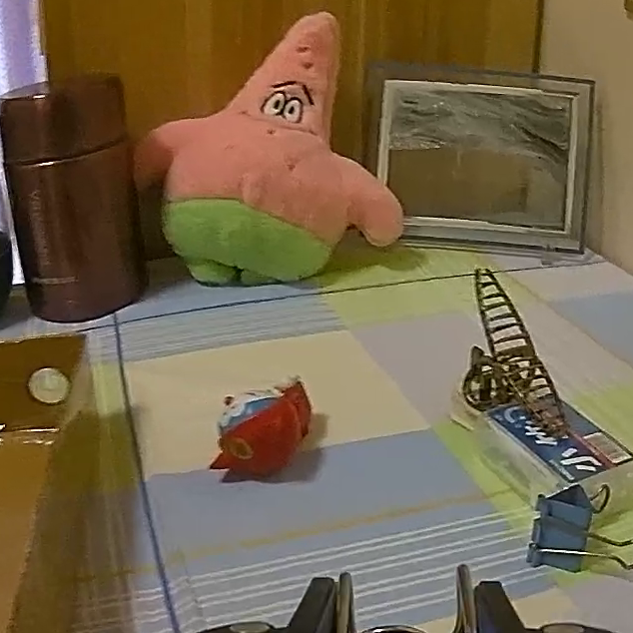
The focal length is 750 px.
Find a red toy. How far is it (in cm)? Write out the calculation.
Location: (267, 435)
Edge pixels: (249, 393), (271, 476)
Size in the image = sqrt((271 - 249)**2 + (476 - 393)**2) = 86 px
Actual size ~ 4.7 cm
Distance from the camera = focal length * actual size / size in the image = 750 * 4.7 / 86 = 41.0 cm
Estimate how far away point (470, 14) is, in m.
0.69
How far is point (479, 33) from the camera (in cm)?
70.0
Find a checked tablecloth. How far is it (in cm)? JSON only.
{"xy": [331, 500], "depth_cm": 39.3}
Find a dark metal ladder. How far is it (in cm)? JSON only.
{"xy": [511, 350], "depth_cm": 41.7}
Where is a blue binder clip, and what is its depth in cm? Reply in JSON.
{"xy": [561, 535], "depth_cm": 34.3}
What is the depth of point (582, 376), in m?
0.51
